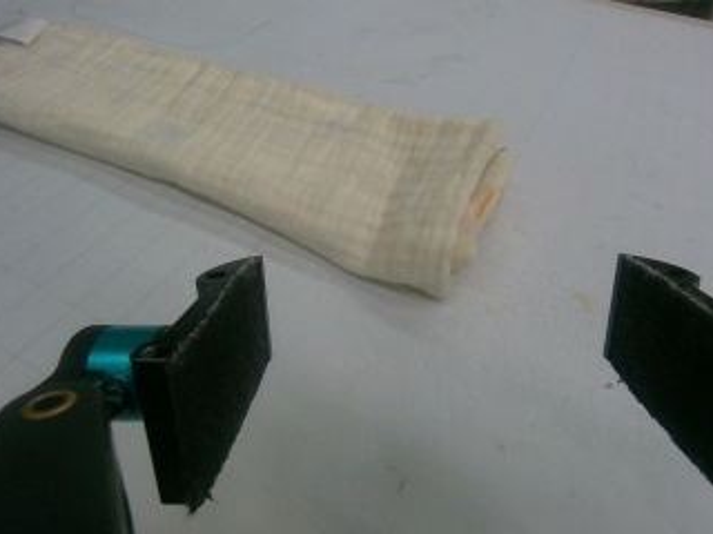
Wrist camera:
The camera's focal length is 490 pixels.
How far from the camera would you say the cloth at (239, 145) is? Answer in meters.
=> about 0.218m
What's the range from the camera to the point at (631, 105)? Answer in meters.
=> about 0.274m
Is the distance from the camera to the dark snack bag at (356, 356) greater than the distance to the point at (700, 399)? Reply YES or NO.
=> dark snack bag not visible
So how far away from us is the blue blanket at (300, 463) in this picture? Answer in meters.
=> not visible
